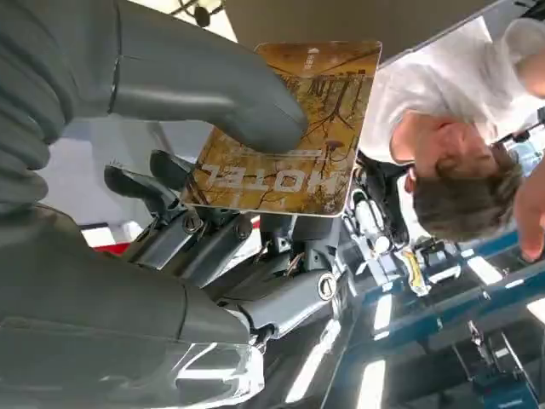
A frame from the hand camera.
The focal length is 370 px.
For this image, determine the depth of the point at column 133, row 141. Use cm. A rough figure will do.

~157 centimeters

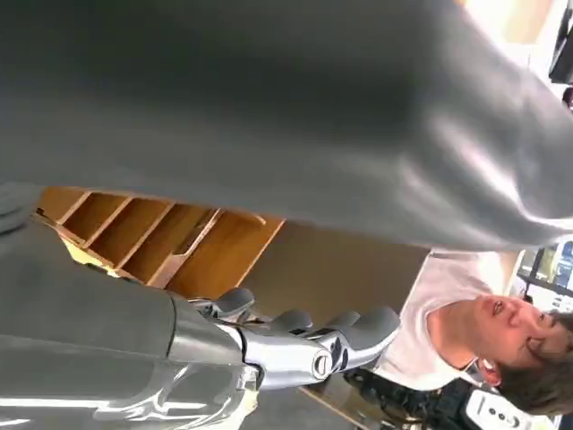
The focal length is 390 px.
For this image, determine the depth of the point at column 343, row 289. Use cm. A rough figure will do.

~43 centimeters

